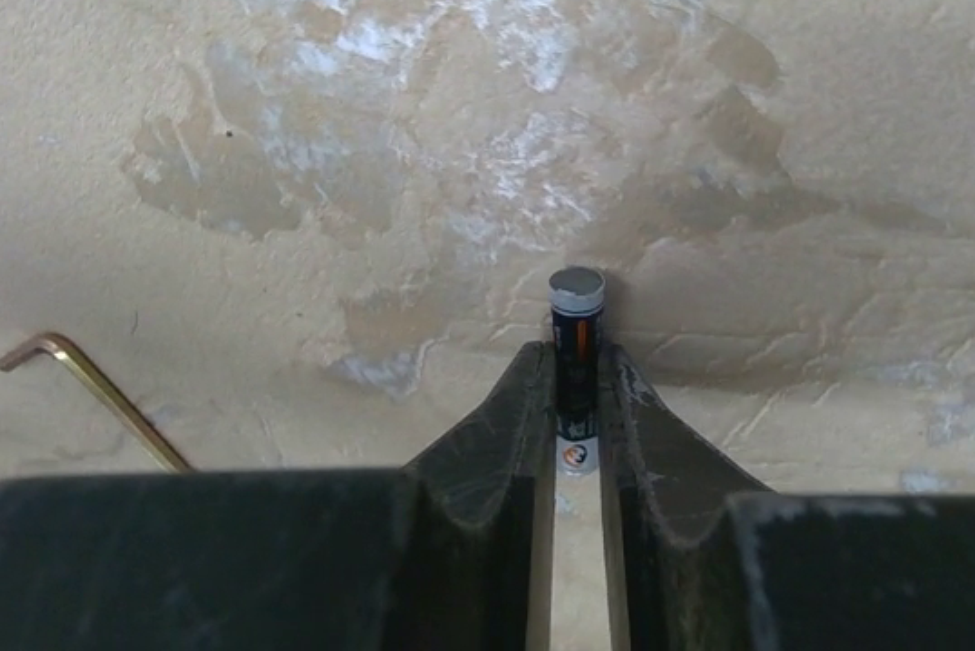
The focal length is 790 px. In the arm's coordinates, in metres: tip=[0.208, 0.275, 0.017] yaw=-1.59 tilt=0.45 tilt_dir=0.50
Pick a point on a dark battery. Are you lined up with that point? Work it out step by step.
Dark battery: at (579, 280)
Spot straight below the gripper: (587, 351)
Gap right in the picture ≈ 0.001 m
Gap up in the picture ≈ 0.019 m
Picture right, in the arm's axes = (cos(yaw), sin(yaw)) = (cos(-1.59), sin(-1.59)) = (-0.019, -1.000)
Picture up, in the arm's axes = (-sin(yaw), cos(yaw)) = (1.000, -0.019)
Move = gap right × picture right + gap up × picture up = 0.001 × (-0.019, -1.000) + 0.019 × (1.000, -0.019) = (0.019, -0.001) m
Goal = tip + move = (0.208, 0.275) + (0.019, -0.001) = (0.227, 0.274) m
Distance to move = √(0.019² + (-0.001)²) = 0.019 m
Lined up (within 0.02 m)? 0.019 < 0.02, so yes
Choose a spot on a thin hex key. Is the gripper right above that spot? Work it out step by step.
Thin hex key: at (49, 343)
Spot straight below the gripper: (587, 351)
Gap right in the picture ≈ -0.126 m
Gap up in the picture ≈ -0.014 m
Picture right, in the arm's axes = (cos(yaw), sin(yaw)) = (cos(-1.59), sin(-1.59)) = (-0.019, -1.000)
Picture up, in the arm's axes = (-sin(yaw), cos(yaw)) = (1.000, -0.019)
Move = gap right × picture right + gap up × picture up = -0.126 × (-0.019, -1.000) + (-0.014) × (1.000, -0.019) = (-0.012, 0.126) m
Goal = tip + move = (0.208, 0.275) + (-0.012, 0.126) = (0.196, 0.401) m
Distance to move = √((-0.012)² + 0.126²) = 0.127 m
Lined up (within 0.02 m)? 0.127 ≥ 0.02, so no
